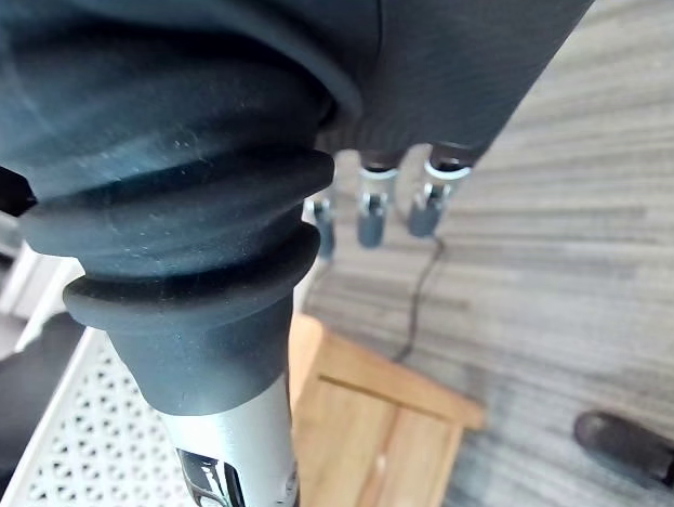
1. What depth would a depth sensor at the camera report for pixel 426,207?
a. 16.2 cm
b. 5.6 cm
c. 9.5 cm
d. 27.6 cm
a
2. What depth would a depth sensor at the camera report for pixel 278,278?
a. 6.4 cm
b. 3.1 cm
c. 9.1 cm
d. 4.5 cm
a
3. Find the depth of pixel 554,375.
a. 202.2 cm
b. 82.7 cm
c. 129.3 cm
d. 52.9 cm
d
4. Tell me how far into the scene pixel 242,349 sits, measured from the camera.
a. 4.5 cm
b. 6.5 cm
b
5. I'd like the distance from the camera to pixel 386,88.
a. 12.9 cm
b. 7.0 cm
b
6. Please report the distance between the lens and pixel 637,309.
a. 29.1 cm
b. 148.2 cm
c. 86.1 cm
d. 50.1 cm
d
